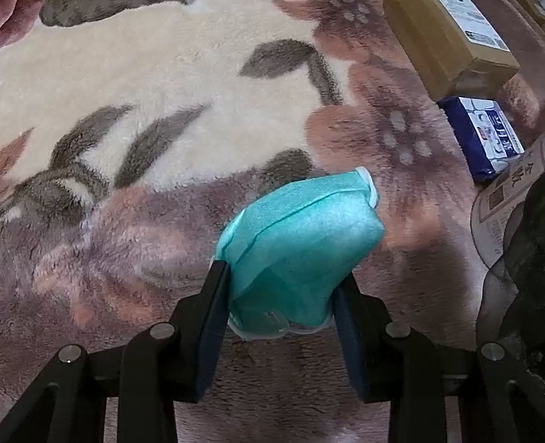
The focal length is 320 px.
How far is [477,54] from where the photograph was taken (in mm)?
230

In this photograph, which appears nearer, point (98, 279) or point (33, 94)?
point (98, 279)

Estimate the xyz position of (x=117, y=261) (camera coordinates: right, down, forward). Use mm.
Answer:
(-126, 35, 242)

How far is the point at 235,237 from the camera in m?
0.114

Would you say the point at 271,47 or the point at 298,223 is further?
the point at 271,47

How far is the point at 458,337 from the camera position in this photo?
0.220 meters

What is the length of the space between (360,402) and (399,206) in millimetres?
160

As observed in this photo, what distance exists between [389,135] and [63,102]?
330 millimetres

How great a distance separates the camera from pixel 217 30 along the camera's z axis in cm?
28.9

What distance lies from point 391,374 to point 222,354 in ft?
0.566

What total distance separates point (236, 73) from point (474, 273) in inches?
11.17

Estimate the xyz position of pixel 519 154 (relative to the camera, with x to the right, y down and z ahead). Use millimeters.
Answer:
(258, -64, 260)

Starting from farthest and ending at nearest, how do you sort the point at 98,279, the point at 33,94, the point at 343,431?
the point at 33,94
the point at 98,279
the point at 343,431

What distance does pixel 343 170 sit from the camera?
257 millimetres

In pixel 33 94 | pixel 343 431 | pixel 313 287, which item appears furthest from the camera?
pixel 33 94

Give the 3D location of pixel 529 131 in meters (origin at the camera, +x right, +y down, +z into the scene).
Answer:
(0.322, -0.104, 0.297)

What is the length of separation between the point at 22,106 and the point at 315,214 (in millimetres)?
375

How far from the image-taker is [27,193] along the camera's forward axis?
23.0 centimetres

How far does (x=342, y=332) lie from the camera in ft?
0.307

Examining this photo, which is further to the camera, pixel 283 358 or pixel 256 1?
pixel 256 1

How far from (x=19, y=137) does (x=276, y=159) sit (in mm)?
281

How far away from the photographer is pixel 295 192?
0.115m

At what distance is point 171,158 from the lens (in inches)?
10.00
